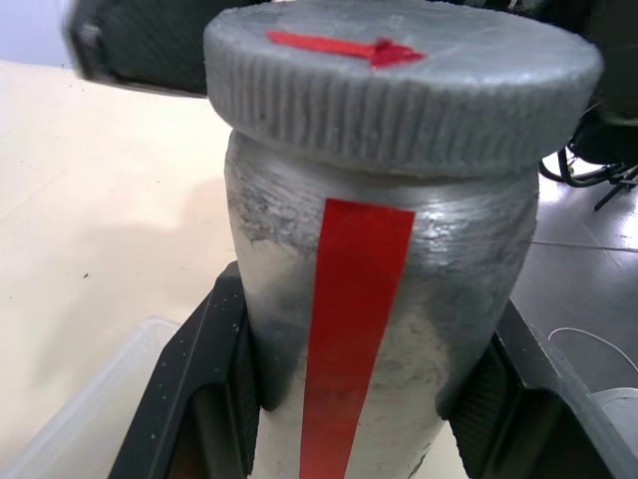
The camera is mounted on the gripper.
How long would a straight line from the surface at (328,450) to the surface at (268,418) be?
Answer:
1.3 cm
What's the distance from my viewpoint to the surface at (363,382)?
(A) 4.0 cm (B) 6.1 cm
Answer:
B
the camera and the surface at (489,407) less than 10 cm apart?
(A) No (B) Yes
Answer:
B
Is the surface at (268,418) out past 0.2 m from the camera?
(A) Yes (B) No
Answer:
B
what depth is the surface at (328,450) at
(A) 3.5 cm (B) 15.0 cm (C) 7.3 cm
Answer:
C
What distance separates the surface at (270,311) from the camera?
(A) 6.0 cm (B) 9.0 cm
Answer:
A
